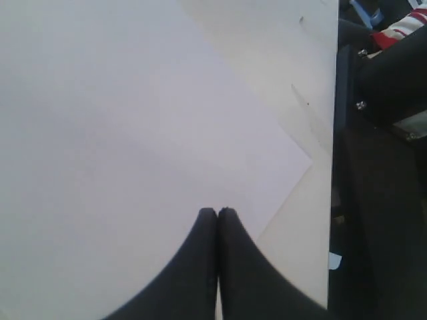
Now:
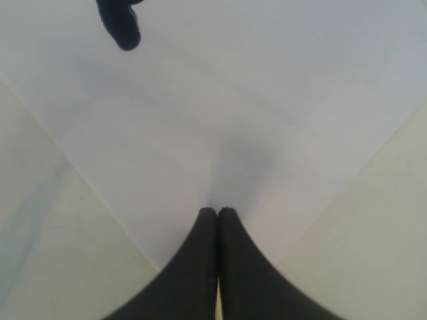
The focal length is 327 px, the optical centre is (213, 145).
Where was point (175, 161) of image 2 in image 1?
[86, 277]
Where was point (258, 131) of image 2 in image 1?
[157, 239]
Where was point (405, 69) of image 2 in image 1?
[274, 172]
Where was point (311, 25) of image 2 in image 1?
[196, 150]
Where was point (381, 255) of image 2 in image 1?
out of view
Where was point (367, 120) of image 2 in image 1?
[247, 216]
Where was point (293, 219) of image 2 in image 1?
hidden
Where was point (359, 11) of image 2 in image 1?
[234, 134]
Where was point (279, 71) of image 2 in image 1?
[173, 189]
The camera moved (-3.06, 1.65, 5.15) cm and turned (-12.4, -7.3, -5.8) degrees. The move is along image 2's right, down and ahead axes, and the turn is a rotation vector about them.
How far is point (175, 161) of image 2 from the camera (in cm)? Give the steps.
Same point in image 1: (86, 277)
Lens distortion: small
Corrected for the turn = (86, 277) rotated by (12.4, 7.3, 5.8) degrees = (130, 187)
Shift in x = 130 - 175 = -45 px
Pixels from centre = 130 - 213 = -83 px
Depth = (focal length · move right - pixels from centre · move ahead) / shift = (327 · (-3.06) - (-83) · 5.15) / (-45) = (-1000.62 - (-427.45)) / (-45) = -573.17 / (-45) = 12.7 cm
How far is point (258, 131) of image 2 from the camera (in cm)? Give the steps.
Same point in image 1: (157, 239)
Lens distortion: small
Corrected for the turn = (157, 239) rotated by (12.4, 7.3, 5.8) degrees = (195, 161)
Shift in x = 195 - 258 = -63 px
Pixels from centre = 195 - 213 = -18 px
Depth = (focal length · move right - pixels from centre · move ahead) / shift = (327 · (-3.06) - (-18) · 5.15) / (-63) = (-1000.62 - (-92.7)) / (-63) = -907.92 / (-63) = 14.4 cm
